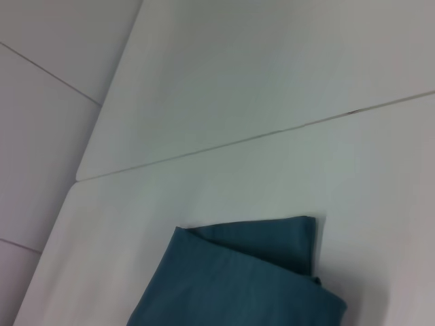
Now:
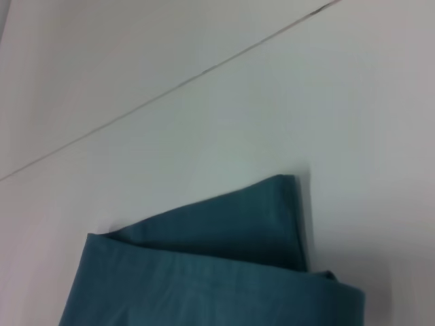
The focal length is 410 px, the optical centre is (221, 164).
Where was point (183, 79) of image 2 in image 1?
[257, 133]
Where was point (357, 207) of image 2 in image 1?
[347, 245]
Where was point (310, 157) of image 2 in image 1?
[327, 208]
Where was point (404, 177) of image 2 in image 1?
[377, 233]
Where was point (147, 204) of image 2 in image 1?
[218, 214]
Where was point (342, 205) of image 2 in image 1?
[339, 242]
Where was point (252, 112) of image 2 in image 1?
[298, 169]
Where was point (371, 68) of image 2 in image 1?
[375, 160]
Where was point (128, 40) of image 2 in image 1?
[223, 92]
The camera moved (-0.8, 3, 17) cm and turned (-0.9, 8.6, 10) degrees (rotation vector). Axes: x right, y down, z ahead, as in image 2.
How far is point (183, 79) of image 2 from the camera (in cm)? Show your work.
Match in image 1: (257, 133)
Lens distortion: small
Corrected for the turn = (257, 133) rotated by (0.9, -8.6, -10) degrees = (189, 126)
Disparity in y = 126 - 79 = 47 px
Pixels from centre = 126 - 164 = -38 px
Depth = (focal length · move down - pixels from centre · move ahead) / disparity = (410 · 3 - (-38) · 17) / 47 = (1230 - (-646)) / 47 = 1876 / 47 = 39.9 cm
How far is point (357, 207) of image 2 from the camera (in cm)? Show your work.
Match in image 1: (347, 245)
Lens distortion: small
Corrected for the turn = (347, 245) rotated by (0.9, -8.6, -10) degrees = (293, 219)
Disparity in x = 293 - 357 = -64 px
Pixels from centre = 293 - 221 = 72 px
Depth = (focal length · move right - pixels from centre · move ahead) / disparity = (410 · (-0.8) - 72 · 17) / (-64) = (-328 - 1224) / (-64) = -1552 / (-64) = 24.2 cm
